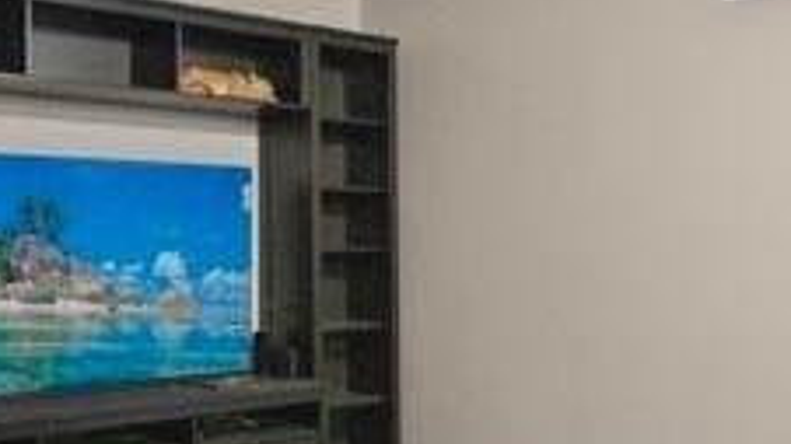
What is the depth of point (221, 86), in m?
3.885
